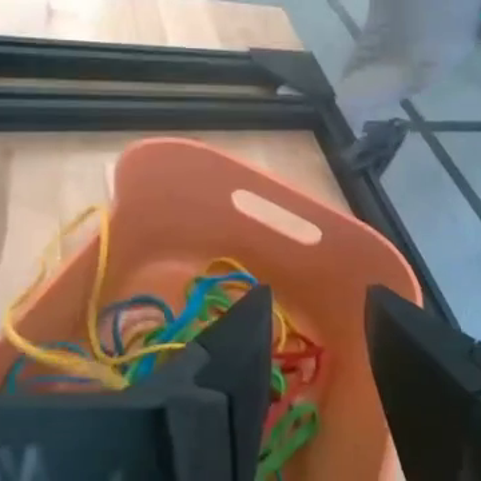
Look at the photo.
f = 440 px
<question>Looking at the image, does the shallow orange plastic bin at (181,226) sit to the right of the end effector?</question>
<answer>No</answer>
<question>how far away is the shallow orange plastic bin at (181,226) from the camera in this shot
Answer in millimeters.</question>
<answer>232 millimetres</answer>
